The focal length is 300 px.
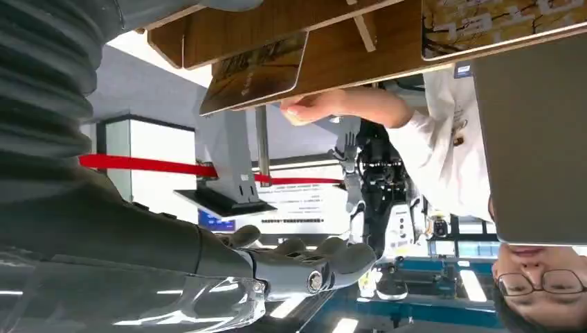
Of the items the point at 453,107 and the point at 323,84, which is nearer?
the point at 323,84

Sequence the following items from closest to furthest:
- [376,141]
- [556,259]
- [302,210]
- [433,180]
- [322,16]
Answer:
[322,16]
[556,259]
[433,180]
[376,141]
[302,210]

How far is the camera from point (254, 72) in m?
0.142

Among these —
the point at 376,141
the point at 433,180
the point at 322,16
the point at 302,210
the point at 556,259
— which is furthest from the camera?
the point at 302,210

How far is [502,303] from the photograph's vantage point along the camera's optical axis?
646mm

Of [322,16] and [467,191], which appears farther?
[467,191]

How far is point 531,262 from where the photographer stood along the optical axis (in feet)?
1.941

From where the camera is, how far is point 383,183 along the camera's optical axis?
2.032 m

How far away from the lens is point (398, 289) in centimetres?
203.6

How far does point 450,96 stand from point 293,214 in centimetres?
702.2

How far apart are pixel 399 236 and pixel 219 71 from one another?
201.5 cm

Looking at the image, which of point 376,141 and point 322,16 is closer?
point 322,16

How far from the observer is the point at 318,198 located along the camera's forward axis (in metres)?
7.423

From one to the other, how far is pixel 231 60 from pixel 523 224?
0.718 feet

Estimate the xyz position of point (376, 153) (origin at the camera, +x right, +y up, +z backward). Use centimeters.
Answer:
(56.2, 10.1, -204.0)

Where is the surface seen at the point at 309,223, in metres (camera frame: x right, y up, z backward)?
(0.406, -1.367, -7.474)

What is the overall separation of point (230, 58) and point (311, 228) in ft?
24.510

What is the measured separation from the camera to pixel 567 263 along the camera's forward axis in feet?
1.890

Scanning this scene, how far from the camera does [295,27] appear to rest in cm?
13.9

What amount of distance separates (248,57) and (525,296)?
0.728 metres

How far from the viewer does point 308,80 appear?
0.167m

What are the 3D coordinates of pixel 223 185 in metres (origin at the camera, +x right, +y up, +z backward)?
(-0.328, -0.080, -1.421)

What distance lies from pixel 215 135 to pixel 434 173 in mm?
1003
